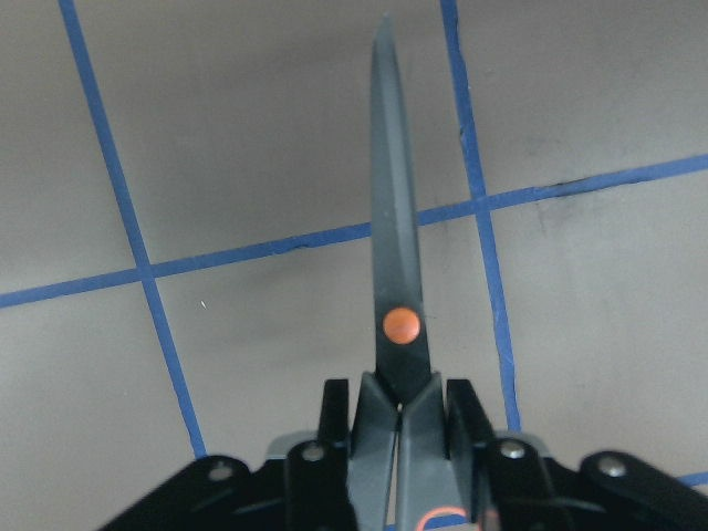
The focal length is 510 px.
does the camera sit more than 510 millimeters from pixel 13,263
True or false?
false
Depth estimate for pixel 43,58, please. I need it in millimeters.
342 millimeters
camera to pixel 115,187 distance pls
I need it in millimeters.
357 millimeters
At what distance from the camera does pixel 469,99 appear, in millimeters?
342 millimeters
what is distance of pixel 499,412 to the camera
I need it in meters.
0.380 meters
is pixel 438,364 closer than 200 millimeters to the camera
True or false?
false
